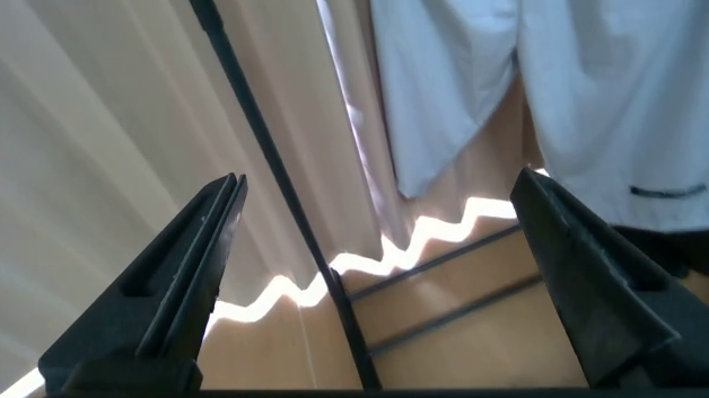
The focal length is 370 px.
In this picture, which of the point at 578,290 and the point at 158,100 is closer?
the point at 578,290

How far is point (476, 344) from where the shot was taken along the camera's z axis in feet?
2.855

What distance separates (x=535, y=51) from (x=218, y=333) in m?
1.046

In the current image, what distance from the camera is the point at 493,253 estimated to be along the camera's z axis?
102.2cm

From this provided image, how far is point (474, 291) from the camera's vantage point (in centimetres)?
96.2

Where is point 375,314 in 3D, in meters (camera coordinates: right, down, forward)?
(0.056, 0.309, 0.985)

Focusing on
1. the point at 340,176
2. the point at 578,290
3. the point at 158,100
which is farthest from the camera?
the point at 340,176

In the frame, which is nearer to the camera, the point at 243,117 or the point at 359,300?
the point at 243,117

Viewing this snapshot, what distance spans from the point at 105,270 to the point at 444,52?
2.984ft

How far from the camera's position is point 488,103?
70.4 centimetres

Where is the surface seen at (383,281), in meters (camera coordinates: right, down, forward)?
(0.082, 0.234, 1.041)

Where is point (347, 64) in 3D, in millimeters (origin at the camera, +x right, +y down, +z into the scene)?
(-14, -262, 715)

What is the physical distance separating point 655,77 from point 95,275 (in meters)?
1.181

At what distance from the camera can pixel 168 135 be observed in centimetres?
71.2

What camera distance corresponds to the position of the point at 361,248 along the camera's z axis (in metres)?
1.034

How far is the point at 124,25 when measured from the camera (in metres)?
0.593

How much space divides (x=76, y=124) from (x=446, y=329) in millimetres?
909

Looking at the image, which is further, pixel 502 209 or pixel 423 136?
pixel 502 209

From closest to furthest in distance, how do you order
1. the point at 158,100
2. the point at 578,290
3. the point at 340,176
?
the point at 578,290 → the point at 158,100 → the point at 340,176

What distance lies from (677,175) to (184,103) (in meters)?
0.871

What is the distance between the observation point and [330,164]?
84.7 cm

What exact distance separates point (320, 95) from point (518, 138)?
0.508 metres

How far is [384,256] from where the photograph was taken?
1.057m
